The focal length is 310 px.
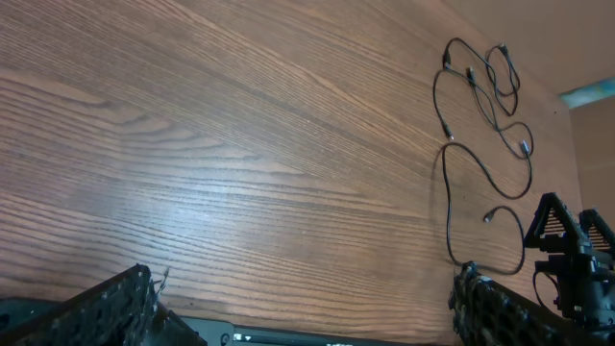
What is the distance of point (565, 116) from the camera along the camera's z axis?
0.972 meters

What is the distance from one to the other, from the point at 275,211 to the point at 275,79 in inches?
7.56

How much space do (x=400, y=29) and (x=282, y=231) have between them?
48.3 cm

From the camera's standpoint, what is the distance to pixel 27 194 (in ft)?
0.944

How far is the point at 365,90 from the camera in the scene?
0.543 meters

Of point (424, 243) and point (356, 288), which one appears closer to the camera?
point (356, 288)

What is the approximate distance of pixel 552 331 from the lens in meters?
0.061

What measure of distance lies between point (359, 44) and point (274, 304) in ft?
1.483

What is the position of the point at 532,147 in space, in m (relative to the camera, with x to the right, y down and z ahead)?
(0.592, -0.069, 0.816)

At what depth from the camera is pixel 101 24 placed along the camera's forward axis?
35.0 cm

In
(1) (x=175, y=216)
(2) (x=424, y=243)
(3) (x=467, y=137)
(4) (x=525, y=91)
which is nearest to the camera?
(1) (x=175, y=216)

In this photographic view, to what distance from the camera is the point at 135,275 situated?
87 millimetres

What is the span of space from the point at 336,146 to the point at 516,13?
2.065 ft

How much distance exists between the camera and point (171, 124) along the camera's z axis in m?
0.366

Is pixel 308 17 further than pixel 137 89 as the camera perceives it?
Yes

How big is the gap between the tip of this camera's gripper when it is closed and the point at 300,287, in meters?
0.331

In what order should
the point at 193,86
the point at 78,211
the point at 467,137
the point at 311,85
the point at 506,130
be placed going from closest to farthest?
the point at 78,211 < the point at 193,86 < the point at 311,85 < the point at 467,137 < the point at 506,130

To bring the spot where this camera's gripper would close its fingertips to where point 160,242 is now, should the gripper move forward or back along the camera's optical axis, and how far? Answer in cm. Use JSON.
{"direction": "forward", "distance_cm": 24.0}

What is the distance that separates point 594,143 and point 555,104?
6.17 inches

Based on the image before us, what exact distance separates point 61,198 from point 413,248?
481mm

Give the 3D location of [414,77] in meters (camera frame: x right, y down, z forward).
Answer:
(0.212, -0.192, 0.621)

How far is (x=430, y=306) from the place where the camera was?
1.683 feet

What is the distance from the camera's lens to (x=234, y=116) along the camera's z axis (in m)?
0.409

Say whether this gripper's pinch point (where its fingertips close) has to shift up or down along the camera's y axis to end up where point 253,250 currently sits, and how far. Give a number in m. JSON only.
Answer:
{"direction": "down", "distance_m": 0.061}

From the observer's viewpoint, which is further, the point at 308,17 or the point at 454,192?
the point at 454,192

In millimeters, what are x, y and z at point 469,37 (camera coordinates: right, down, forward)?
(399, -339, 768)

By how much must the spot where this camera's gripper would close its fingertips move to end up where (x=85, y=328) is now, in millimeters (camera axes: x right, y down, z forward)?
(-48, 0, -27)
